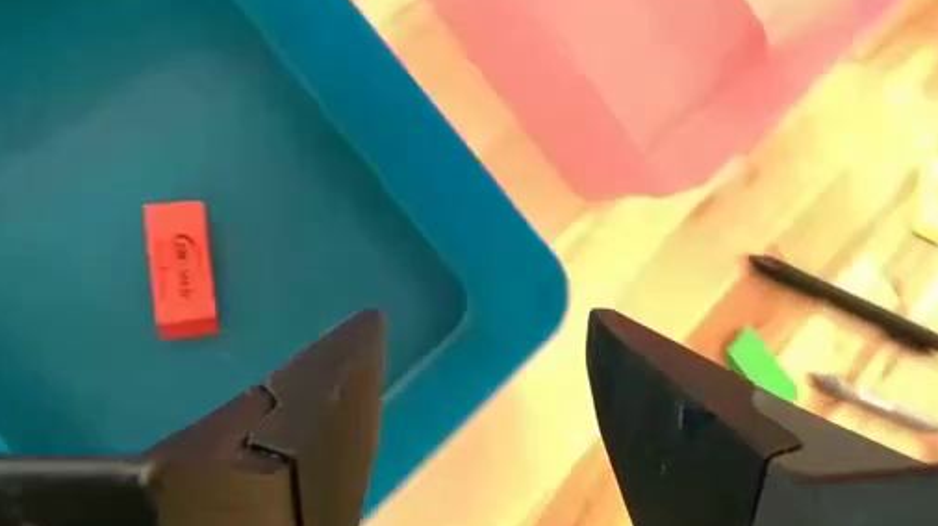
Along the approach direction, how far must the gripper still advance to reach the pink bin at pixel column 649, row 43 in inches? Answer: Still 9.3in.
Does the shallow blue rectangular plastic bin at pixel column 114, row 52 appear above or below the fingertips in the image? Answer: In the image, the shallow blue rectangular plastic bin at pixel column 114, row 52 is above the fingertips.
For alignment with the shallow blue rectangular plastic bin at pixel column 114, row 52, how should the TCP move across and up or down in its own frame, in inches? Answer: You'd move 5.5in left and 1.7in up.
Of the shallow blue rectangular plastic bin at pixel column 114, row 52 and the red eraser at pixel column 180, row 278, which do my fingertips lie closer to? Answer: It's the red eraser that's closer.
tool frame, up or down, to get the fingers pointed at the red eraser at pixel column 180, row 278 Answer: It's down.
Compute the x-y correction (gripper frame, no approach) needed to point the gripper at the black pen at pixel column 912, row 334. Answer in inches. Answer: Shift 9.9in right and 4.3in down.
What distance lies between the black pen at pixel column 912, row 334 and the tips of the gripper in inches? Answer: Estimated at 13.3in.
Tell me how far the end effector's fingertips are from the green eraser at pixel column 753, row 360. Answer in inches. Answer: My estimate: 9.5in.
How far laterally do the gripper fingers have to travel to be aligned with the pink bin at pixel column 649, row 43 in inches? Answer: About 3.9in right, I think.
